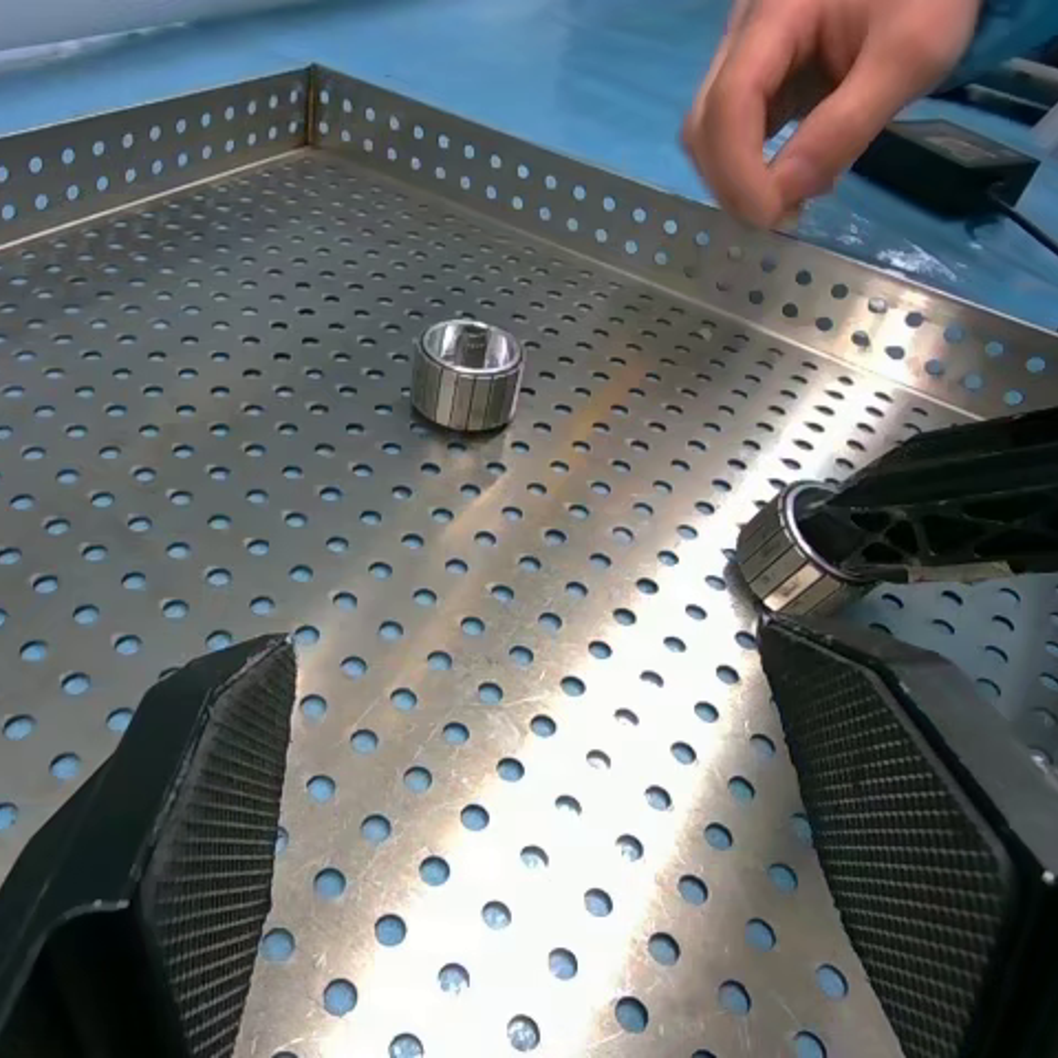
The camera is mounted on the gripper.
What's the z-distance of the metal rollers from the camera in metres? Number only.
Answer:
0.263
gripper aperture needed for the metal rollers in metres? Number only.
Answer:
0.034
